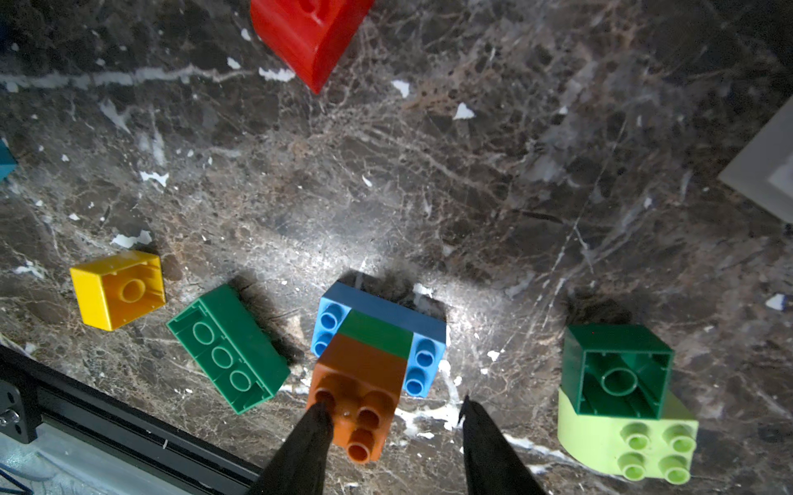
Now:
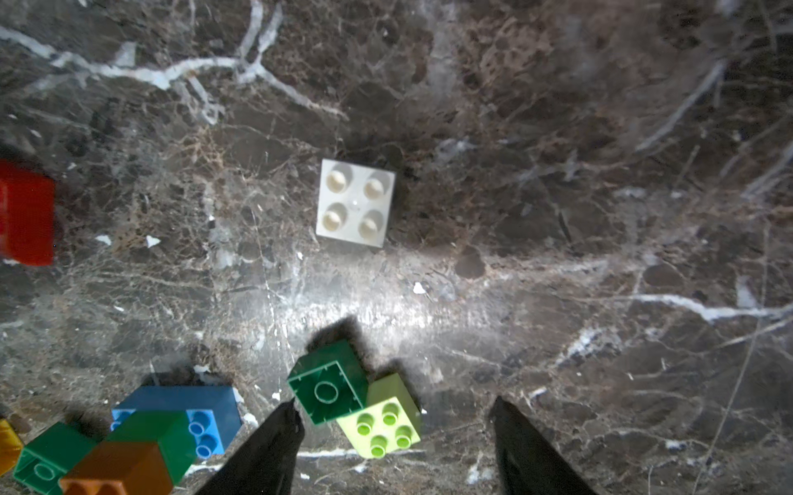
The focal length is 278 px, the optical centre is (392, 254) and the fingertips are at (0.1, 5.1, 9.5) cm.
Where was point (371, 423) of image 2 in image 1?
[649, 438]
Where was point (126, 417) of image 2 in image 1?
[341, 313]
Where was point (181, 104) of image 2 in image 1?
out of view
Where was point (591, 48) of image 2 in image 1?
out of view
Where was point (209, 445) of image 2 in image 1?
[421, 382]
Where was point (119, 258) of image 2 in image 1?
[406, 118]
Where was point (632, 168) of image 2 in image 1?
out of view
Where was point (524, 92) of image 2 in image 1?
out of view
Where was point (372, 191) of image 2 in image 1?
out of view
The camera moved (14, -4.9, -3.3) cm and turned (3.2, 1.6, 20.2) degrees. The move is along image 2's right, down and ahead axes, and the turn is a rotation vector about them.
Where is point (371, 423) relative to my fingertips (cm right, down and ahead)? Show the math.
Match in image 1: (649, 438)
Lens distortion: small
Without the rotation = (649, 438) rotated by (-3.2, -1.6, -20.2) degrees = (692, 355)
Shift in x = 692 - 371 = 321 px
Pixels from centre = 692 - 392 = 300 px
Depth = (focal length × move right - pixels from centre × move ahead) / shift = (278 × 14 - 300 × (-3.3)) / 321 = (3892 - (-990)) / 321 = 4882 / 321 = 15.2 cm
Right of the camera ≈ -1.2 cm
Down from the camera ≈ 8.6 cm
From the fingertips = (right, down, depth) - fingertips = (-1.2, 8.6, 15.2) - (0.1, 5.1, 9.5) = (-1.3, 3.5, 5.7) cm
Would closing now pinch that exact spot? no
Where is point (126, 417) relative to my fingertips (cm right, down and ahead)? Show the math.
Match in image 1: (341, 313)
Lens distortion: small
Without the rotation = (341, 313) rotated by (-3.2, -1.6, -20.2) degrees = (359, 345)
Shift in x = 359 - 126 = 233 px
Pixels from centre = 359 - 392 = -33 px
Depth = (focal length × move right - pixels from centre × move ahead) / shift = (278 × 14 - (-33) × (-3.3)) / 233 = (3892 - 108.9) / 233 = 3783.1 / 233 = 16.2 cm
Right of the camera ≈ -15.6 cm
Down from the camera ≈ 8.9 cm
From the fingertips = (right, down, depth) - fingertips = (-15.6, 8.9, 16.2) - (0.1, 5.1, 9.5) = (-15.7, 3.8, 6.7) cm
Would closing now pinch that exact spot? no
